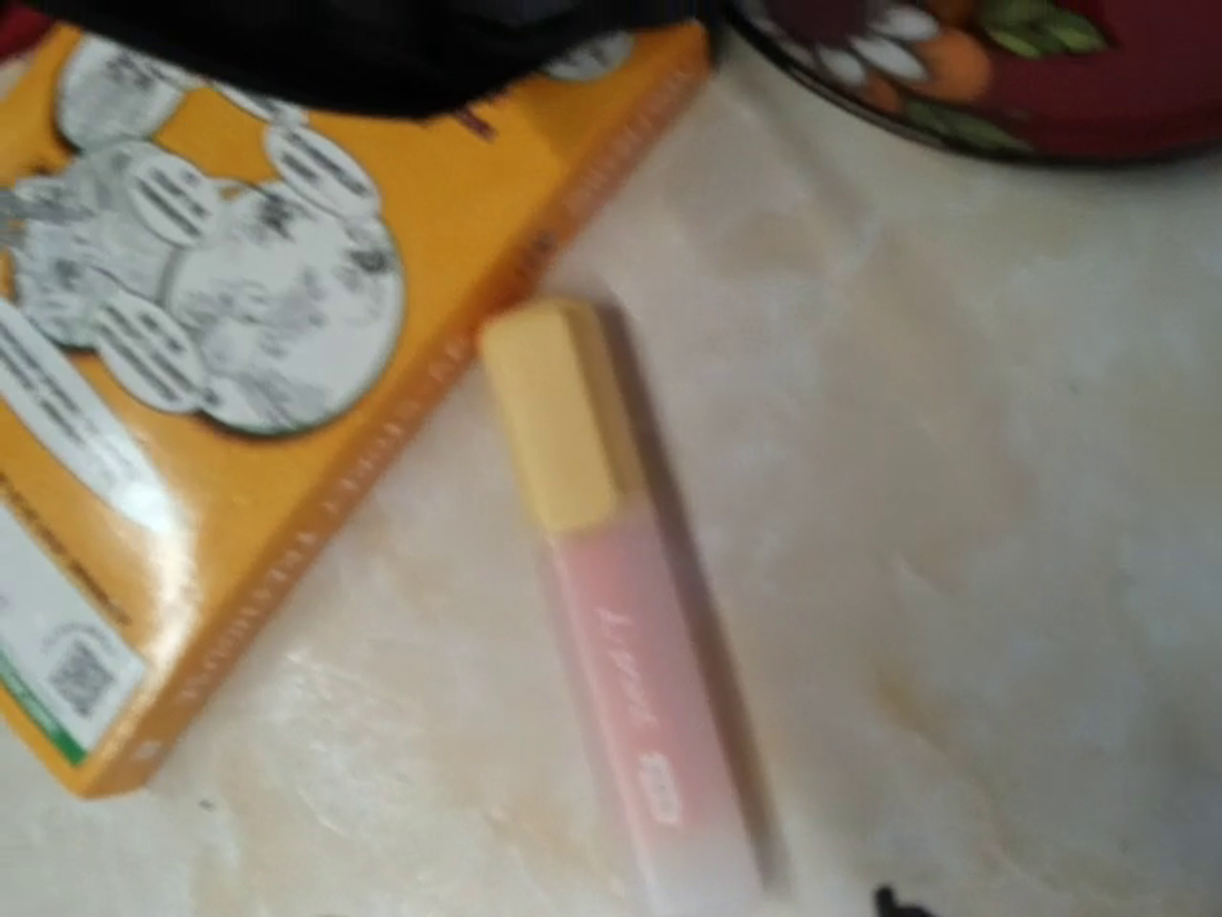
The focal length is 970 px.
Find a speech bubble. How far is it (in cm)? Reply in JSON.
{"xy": [312, 161], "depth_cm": 18.3}
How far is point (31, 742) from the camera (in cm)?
17.7
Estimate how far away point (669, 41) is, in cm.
17.9
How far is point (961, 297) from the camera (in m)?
0.180
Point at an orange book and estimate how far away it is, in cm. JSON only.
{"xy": [249, 281], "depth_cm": 18.1}
